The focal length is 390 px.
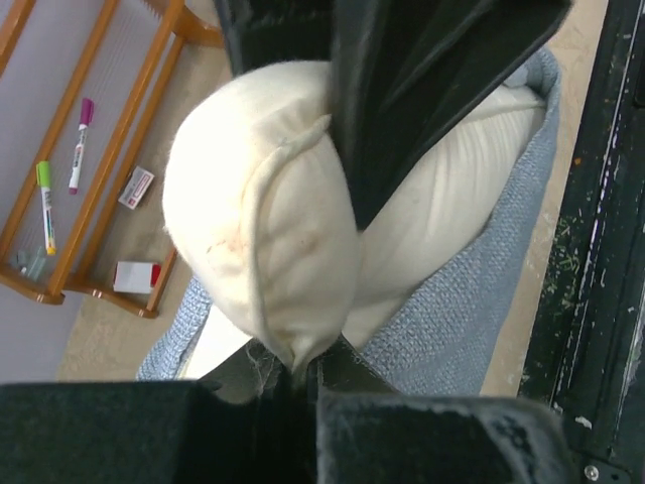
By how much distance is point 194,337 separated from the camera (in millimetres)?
180

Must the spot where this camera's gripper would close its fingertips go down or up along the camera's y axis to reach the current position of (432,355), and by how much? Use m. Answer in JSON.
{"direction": "down", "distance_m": 0.021}

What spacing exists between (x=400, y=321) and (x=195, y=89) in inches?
27.37

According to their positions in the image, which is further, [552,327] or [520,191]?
[552,327]

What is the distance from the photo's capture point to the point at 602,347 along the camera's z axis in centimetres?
44.1

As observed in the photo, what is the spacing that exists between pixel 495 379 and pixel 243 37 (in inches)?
18.79

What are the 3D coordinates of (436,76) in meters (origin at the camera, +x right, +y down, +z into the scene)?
(0.028, -0.043, 0.099)

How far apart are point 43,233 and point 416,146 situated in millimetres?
599

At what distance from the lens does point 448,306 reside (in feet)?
0.547

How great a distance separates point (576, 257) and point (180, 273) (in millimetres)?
568

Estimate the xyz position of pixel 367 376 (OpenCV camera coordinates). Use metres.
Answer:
(0.008, 0.027, 0.081)

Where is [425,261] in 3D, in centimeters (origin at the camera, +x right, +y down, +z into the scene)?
(4.0, 0.7, 15.8)

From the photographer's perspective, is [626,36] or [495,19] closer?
[495,19]

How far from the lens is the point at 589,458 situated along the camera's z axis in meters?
0.424

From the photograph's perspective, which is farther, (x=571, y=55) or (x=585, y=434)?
(x=571, y=55)

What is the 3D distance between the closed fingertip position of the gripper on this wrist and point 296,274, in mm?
56

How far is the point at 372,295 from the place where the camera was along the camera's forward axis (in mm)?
147

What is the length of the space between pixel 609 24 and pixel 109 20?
717 mm

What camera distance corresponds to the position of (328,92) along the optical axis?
10.2cm

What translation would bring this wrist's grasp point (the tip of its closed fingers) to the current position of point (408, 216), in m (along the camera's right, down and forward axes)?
(0.038, -0.036, -0.005)

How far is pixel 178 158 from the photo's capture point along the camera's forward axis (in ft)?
0.310

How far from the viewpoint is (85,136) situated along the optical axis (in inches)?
21.49

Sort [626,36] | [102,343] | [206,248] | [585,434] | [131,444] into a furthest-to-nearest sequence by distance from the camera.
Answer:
[102,343] → [626,36] → [585,434] → [206,248] → [131,444]

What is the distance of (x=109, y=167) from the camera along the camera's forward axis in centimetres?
52.2

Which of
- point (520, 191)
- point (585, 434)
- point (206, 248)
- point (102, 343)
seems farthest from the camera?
point (102, 343)

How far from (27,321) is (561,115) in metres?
0.851

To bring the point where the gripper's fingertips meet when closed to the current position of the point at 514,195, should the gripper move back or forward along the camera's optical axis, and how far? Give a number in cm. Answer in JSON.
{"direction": "forward", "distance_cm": 4.2}
